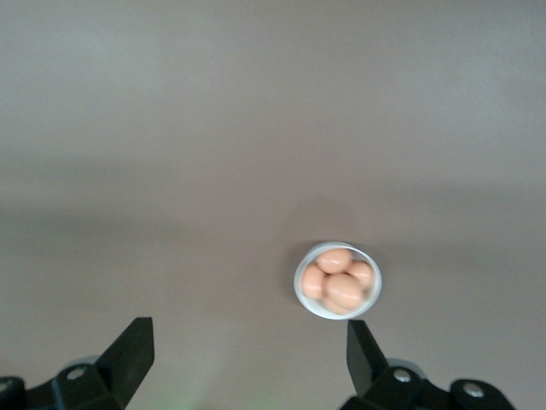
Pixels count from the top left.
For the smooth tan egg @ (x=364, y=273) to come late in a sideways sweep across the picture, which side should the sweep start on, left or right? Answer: left
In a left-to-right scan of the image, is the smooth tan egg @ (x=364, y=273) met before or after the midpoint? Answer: after
